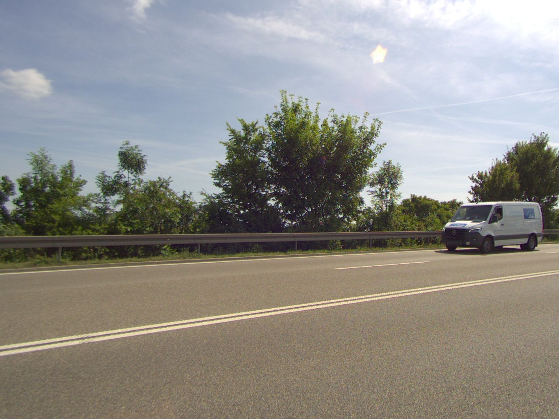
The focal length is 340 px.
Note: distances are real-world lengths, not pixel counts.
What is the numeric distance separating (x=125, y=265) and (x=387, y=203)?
49.2 feet

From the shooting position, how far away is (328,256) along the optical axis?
1271 centimetres

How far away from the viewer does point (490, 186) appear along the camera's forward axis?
2542 centimetres

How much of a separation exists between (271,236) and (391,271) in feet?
18.0

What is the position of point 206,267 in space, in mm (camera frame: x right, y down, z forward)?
(-1999, 1535, 9472)

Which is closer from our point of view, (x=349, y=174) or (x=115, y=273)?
(x=115, y=273)

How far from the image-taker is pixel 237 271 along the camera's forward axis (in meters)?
8.62

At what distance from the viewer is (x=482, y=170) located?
86.2 ft

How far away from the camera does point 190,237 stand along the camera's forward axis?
11.9m

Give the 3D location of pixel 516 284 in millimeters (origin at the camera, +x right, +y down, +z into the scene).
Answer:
(5223, 1582, 7433)

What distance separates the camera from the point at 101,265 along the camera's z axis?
979 centimetres

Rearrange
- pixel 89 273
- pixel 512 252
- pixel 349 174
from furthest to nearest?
1. pixel 349 174
2. pixel 512 252
3. pixel 89 273

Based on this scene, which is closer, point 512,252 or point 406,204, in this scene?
point 512,252

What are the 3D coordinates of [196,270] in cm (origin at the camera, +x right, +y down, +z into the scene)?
(-216, 153, 900)

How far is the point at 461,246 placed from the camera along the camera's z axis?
1687 cm

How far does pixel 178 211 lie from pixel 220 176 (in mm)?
4250

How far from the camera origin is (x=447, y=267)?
969 centimetres

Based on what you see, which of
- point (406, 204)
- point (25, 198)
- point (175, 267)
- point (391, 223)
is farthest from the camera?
point (406, 204)

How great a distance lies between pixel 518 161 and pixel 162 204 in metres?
26.9

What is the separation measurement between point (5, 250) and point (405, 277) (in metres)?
12.3

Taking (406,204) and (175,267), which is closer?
(175,267)

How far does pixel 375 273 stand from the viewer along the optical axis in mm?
8715

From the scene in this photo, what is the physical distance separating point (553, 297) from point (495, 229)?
34.4 ft
